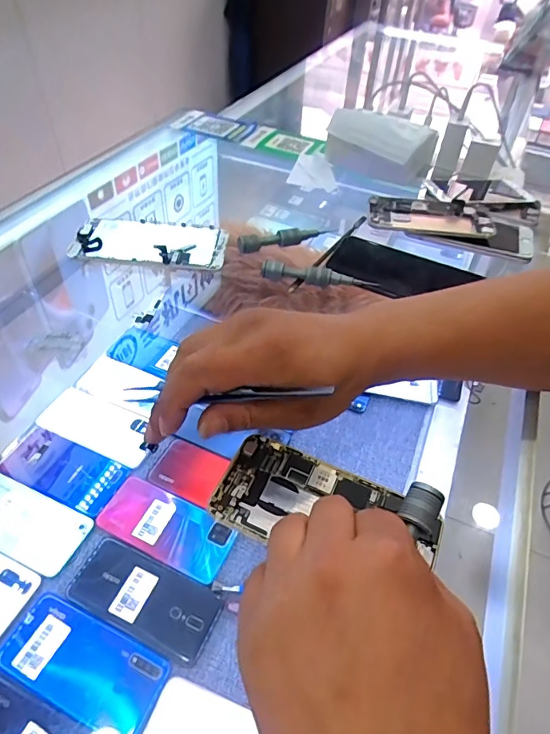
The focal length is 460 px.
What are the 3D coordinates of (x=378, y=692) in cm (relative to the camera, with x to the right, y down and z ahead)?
(3.6, 11.2, 16.0)

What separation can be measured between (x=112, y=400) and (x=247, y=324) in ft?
1.47

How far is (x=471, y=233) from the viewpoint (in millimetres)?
496

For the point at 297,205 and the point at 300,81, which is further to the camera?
the point at 300,81

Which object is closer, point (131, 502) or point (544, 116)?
point (131, 502)

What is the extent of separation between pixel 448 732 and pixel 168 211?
223.5 cm

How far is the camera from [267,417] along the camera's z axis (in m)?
0.29

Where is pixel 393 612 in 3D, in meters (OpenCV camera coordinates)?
(0.044, 0.090, 0.170)

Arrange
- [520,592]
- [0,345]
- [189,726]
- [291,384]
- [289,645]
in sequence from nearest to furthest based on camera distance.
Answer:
[289,645] < [291,384] < [520,592] < [189,726] < [0,345]

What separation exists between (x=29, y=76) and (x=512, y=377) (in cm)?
174.8

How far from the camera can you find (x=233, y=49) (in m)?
2.04

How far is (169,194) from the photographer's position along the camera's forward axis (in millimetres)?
2125

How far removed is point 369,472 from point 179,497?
0.25 metres

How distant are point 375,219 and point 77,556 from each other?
1.655 feet

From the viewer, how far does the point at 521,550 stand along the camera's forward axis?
34.3 cm

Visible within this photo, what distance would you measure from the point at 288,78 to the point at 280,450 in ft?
7.09

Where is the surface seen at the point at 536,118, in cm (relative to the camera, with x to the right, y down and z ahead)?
(90.9, -86.5, 161.4)

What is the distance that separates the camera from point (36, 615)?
0.48 m

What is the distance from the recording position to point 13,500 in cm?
55.9

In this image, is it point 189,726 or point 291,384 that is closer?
point 291,384

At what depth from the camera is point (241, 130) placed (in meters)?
0.69

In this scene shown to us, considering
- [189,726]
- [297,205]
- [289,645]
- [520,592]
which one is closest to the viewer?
[289,645]

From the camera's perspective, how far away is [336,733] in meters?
0.16
